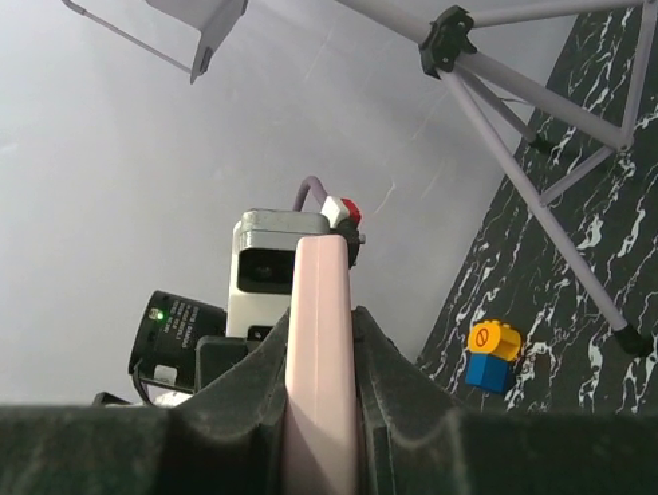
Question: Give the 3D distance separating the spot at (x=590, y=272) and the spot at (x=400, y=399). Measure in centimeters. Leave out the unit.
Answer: 43.4

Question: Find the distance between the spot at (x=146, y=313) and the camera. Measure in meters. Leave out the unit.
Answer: 0.322

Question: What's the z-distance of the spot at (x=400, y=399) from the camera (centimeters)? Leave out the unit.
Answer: 8.3

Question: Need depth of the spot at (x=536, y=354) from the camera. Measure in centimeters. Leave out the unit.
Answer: 58.9

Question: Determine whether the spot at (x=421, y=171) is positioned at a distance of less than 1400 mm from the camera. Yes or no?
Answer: Yes

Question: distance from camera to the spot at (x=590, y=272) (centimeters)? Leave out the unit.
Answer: 45.8

